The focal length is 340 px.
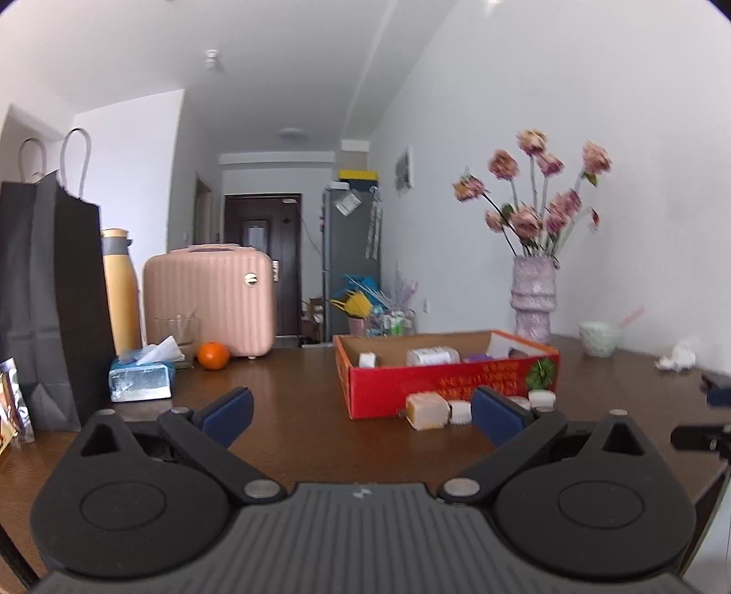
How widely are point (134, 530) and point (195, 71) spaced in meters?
3.178

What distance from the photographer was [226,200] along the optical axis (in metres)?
4.594

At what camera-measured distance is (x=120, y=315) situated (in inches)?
24.61

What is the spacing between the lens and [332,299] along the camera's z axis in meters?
3.248

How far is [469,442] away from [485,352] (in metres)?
0.352

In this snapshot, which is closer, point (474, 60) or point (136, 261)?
point (474, 60)

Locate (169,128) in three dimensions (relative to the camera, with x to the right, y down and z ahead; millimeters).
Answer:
(-1716, -1564, 2366)

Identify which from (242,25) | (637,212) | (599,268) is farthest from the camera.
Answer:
(242,25)

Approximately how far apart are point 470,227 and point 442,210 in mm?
365

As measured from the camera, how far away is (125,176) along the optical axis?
231.2 cm

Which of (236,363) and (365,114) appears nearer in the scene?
(236,363)

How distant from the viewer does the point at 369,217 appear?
10.789ft

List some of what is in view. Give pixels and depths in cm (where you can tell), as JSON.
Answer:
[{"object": "beige cube-shaped container", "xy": [427, 410], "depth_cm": 37.8}, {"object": "white bottle", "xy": [432, 355]}, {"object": "red cardboard box", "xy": [439, 382], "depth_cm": 41.8}]

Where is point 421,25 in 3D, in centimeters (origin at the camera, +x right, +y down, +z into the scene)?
(37.2, -180.2, 162.9)

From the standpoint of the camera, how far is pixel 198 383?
1.723 feet

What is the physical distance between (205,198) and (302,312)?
2.133m

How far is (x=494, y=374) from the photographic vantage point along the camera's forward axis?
1.411ft

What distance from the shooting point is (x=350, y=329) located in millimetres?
3220
